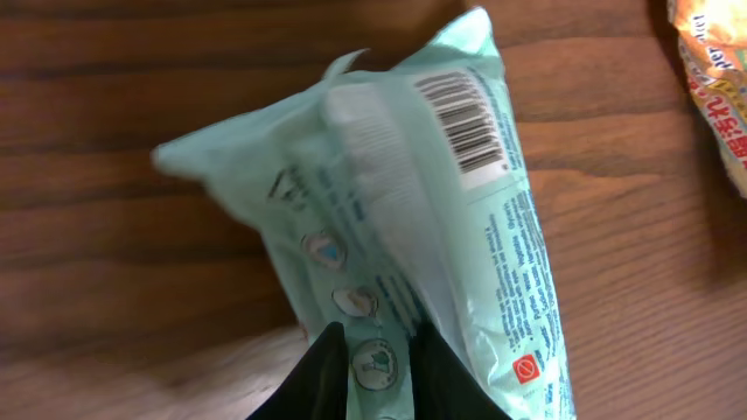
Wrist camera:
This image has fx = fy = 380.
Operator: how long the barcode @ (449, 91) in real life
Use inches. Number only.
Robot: 1.1
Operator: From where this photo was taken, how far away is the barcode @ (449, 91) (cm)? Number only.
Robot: 8.5
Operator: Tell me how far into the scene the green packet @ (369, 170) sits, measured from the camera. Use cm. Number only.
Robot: 7.8
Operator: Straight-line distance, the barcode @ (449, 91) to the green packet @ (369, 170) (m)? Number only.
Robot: 0.027
